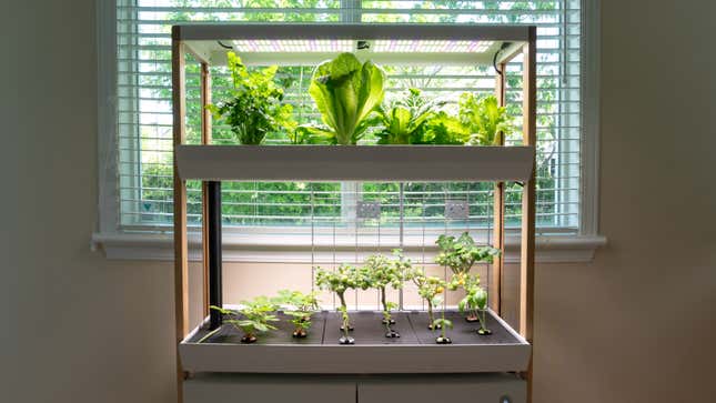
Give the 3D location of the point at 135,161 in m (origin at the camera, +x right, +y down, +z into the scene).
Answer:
(-0.82, -0.15, 1.74)

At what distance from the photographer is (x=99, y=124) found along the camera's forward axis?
170 cm

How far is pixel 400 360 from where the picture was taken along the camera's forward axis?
1264 mm

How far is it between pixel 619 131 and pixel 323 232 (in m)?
1.14

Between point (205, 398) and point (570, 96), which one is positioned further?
point (570, 96)

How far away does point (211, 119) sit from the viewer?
1.63 m

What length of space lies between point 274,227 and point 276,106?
1.84 feet

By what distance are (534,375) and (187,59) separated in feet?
5.51

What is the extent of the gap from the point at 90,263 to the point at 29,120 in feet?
1.83

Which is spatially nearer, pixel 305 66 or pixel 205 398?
pixel 205 398

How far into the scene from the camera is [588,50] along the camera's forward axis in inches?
67.4

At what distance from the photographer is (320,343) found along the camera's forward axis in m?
1.30

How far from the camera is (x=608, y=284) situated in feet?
5.72

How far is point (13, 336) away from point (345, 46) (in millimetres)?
1586

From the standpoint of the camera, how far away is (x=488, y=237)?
1610 mm

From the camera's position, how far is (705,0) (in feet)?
5.59

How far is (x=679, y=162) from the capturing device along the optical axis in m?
1.72

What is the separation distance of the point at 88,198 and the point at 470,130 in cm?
136

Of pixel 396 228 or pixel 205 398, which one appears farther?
pixel 396 228

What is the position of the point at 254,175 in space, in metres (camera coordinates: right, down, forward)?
(-0.28, -0.07, 1.27)

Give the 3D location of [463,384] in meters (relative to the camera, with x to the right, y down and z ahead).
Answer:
(0.29, 0.50, 1.29)
